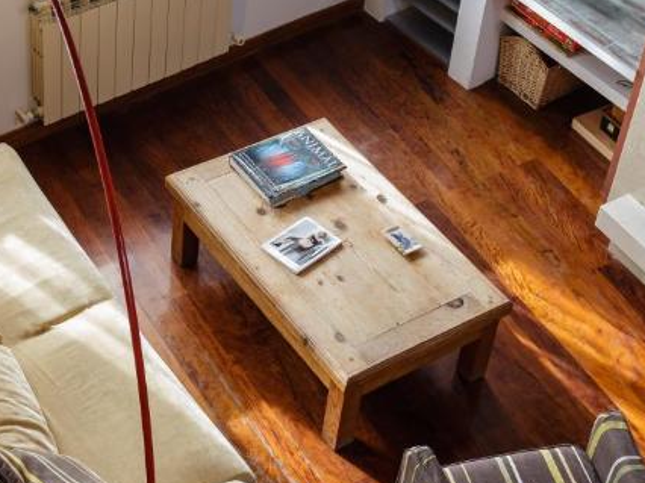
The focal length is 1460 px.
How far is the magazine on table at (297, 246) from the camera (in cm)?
527.3
